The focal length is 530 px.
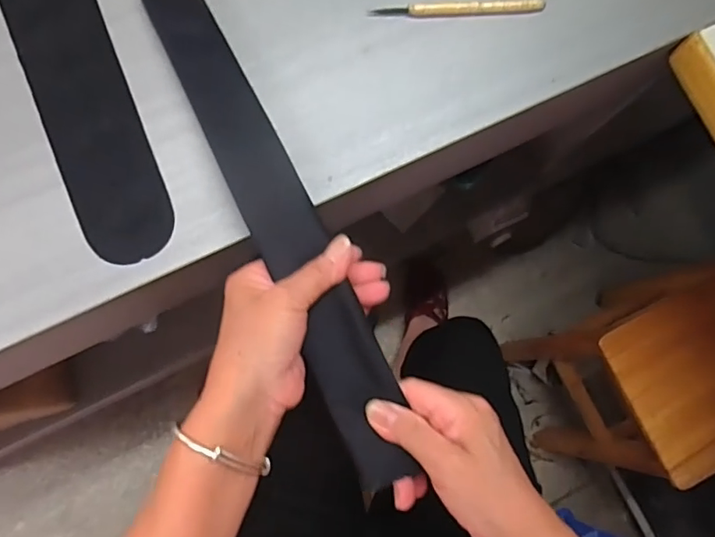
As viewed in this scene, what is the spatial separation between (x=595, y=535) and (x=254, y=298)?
917mm

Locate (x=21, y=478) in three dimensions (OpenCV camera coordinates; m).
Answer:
(-0.651, 0.407, 0.990)

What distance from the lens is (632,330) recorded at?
28.66 inches

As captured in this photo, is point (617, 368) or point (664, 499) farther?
point (664, 499)

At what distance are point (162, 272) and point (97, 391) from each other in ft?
1.854

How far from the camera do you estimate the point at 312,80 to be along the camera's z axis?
0.417m

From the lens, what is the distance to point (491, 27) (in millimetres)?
455

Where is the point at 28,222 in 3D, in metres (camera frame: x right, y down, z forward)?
(-0.237, -0.033, 0.373)

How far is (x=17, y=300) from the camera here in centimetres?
36.4

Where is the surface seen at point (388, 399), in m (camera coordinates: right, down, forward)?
(0.021, 0.087, 0.350)

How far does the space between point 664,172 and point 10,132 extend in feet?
3.813

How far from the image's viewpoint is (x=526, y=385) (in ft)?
3.709

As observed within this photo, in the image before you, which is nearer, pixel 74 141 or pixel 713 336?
pixel 74 141

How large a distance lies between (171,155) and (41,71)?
4.70 inches

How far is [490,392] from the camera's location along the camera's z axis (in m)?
0.651

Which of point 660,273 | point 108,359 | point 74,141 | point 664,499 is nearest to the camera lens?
point 74,141

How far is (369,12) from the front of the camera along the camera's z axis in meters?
0.441

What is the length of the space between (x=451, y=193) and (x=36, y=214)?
747 millimetres

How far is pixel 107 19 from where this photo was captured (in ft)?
1.354

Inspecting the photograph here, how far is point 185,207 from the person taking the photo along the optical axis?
0.391 meters

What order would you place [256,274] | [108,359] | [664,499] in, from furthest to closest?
[664,499] → [108,359] → [256,274]

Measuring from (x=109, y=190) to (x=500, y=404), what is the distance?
1.592ft

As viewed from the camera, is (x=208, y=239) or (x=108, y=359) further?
(x=108, y=359)
